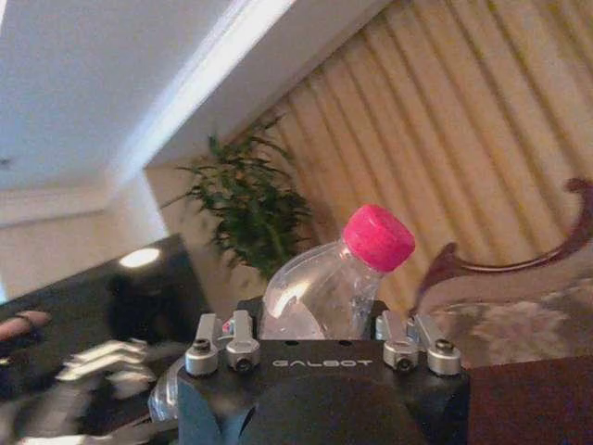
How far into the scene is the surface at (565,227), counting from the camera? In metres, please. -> About 1.85 m.
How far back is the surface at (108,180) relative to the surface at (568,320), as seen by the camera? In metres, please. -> About 1.96 m.
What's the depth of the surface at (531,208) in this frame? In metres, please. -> About 1.96 m.
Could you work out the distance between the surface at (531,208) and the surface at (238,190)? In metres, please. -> About 1.66 m.
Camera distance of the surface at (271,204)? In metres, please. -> About 2.24 m.
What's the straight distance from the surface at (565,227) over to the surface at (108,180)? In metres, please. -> About 3.39 m.
